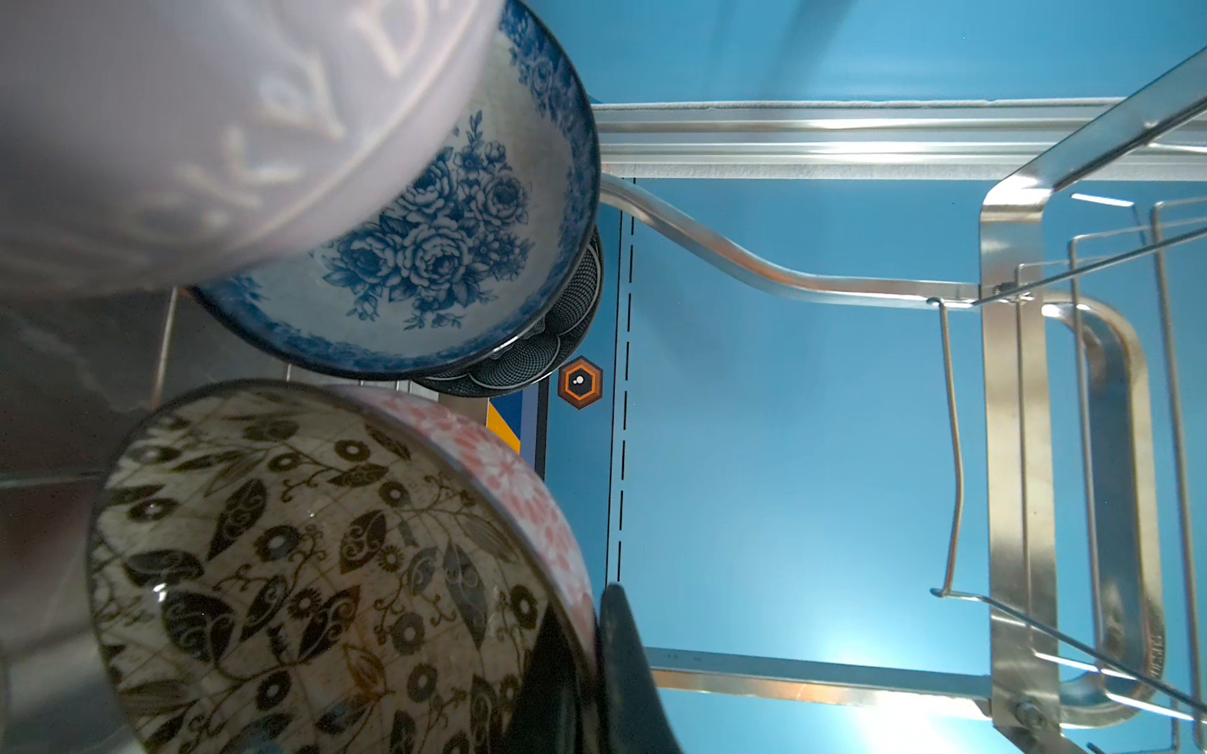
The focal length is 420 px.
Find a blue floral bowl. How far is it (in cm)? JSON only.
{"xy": [429, 286], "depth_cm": 15.9}
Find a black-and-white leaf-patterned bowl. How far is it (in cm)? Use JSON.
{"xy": [530, 359], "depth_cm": 21.1}
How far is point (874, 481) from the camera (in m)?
0.383
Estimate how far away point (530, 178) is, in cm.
15.6
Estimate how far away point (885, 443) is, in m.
0.383
